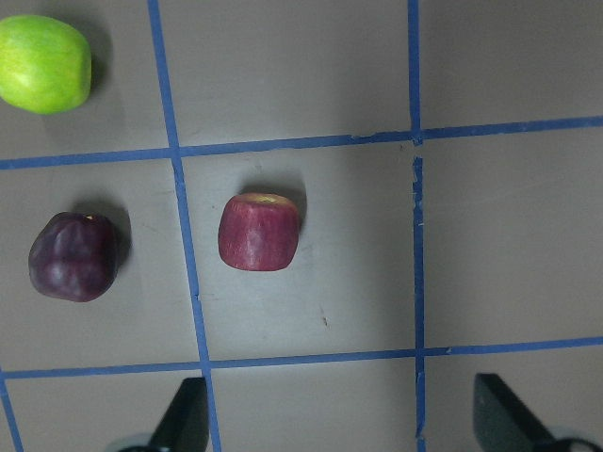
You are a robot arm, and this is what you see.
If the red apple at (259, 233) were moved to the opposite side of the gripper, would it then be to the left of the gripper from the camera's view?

no

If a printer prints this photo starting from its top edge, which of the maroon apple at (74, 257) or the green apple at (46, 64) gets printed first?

the green apple

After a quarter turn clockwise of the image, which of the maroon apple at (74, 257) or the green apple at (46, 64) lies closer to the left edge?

the maroon apple

